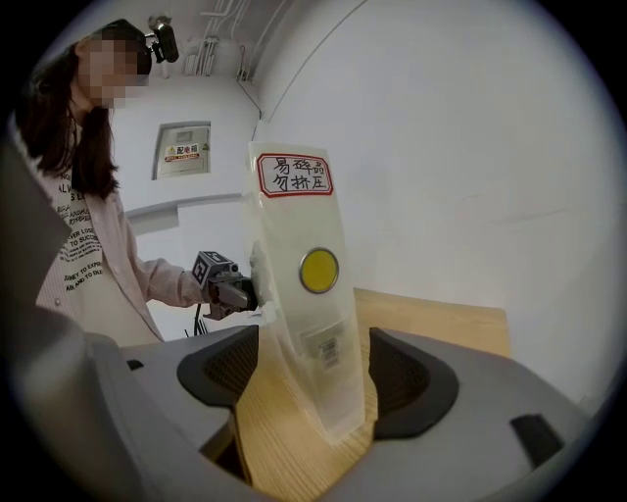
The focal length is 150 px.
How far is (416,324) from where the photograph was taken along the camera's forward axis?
1.103ft

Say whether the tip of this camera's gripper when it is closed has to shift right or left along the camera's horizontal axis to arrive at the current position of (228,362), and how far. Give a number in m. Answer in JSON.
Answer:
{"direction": "left", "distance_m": 0.032}

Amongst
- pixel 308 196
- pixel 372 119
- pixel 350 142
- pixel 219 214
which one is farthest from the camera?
pixel 219 214

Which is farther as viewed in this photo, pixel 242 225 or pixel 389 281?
pixel 242 225

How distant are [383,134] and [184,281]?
0.760m

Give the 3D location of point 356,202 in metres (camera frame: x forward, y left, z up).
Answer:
(0.588, -0.172, 0.209)

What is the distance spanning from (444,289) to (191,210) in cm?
146.4

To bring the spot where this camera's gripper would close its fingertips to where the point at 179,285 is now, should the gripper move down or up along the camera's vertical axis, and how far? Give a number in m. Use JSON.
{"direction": "down", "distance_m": 0.030}

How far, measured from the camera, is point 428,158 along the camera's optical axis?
33.2 cm

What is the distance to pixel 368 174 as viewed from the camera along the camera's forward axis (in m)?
0.507

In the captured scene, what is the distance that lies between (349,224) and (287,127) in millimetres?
822

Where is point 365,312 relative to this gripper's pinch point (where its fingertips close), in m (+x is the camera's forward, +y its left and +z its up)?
(0.360, -0.179, -0.148)

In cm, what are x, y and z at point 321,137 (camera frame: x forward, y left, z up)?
(63.7, -3.6, 57.9)

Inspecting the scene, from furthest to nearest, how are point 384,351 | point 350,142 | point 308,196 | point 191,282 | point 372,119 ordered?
1. point 350,142
2. point 372,119
3. point 191,282
4. point 308,196
5. point 384,351

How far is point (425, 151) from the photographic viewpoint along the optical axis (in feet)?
1.085

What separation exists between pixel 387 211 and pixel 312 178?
48.2cm

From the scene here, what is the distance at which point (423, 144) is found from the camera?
328 mm

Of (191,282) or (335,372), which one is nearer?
(335,372)

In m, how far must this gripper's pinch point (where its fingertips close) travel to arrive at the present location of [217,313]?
0.303

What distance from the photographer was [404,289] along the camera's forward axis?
18.97 inches

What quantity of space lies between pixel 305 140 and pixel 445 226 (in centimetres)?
81.3

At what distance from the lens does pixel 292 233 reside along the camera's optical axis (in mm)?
87

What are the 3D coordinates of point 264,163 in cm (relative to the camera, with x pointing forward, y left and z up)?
(7.8, 3.0, 5.3)

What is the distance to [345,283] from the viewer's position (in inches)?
4.08

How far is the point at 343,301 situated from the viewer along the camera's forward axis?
0.104 m

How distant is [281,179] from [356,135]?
2.060 ft
